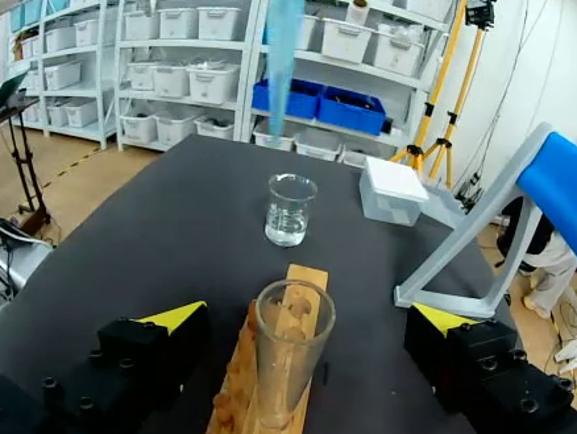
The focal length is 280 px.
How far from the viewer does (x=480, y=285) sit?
1.201 feet

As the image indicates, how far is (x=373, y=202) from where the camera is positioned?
46.0cm

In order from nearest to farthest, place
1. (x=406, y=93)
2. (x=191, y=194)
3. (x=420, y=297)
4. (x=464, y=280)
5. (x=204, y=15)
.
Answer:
(x=420, y=297), (x=464, y=280), (x=191, y=194), (x=204, y=15), (x=406, y=93)

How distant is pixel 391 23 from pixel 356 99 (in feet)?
2.213

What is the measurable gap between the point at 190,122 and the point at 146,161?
1.616 feet

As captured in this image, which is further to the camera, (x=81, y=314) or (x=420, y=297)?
(x=420, y=297)

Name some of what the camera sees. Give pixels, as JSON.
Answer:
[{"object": "test tube", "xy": [289, 356]}]

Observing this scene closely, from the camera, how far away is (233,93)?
1.769 m

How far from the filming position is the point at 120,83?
1.847 m

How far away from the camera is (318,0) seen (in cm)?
148.9

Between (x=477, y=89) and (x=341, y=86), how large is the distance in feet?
3.822

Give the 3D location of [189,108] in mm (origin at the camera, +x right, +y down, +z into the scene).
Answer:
(-849, -895, 2110)

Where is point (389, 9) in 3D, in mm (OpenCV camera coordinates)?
(564, -1210, 1213)

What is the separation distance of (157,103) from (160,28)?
70.5 cm

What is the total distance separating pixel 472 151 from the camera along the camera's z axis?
201.9cm

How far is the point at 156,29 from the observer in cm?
156.8

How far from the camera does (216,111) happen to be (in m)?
2.105

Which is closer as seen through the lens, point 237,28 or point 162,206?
point 162,206
